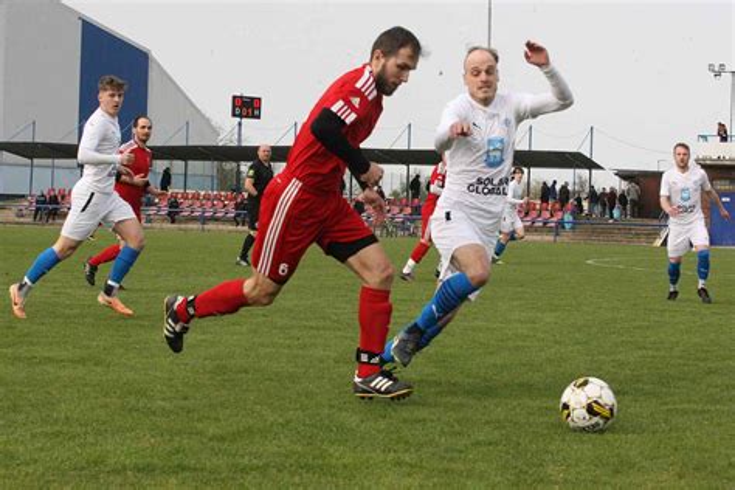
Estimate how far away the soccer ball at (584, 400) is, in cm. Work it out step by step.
Edge pixels: (558, 404), (617, 404)
Real size ≈ 29.1 cm
Size in pixels = 617 − 558 = 59 px
Focal length ≈ 1130 px
Depth = focal length × real size / size in pixels = 1130 × 29.1 / 59 = 557.3 cm
